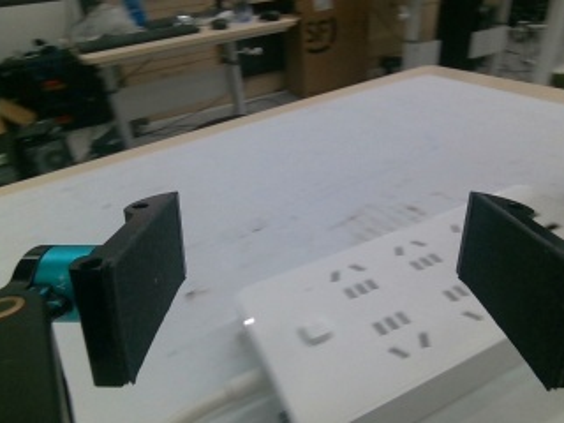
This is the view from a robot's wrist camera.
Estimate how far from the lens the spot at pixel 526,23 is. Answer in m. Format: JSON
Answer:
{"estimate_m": 2.766}
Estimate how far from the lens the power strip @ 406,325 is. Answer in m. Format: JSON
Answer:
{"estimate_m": 0.176}
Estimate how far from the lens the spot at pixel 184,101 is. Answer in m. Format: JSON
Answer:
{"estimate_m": 1.886}
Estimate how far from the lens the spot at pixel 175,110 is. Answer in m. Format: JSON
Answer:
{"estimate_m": 2.308}
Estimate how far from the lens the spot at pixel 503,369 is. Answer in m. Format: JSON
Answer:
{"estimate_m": 0.177}
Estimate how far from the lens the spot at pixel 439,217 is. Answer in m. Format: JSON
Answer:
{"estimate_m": 0.241}
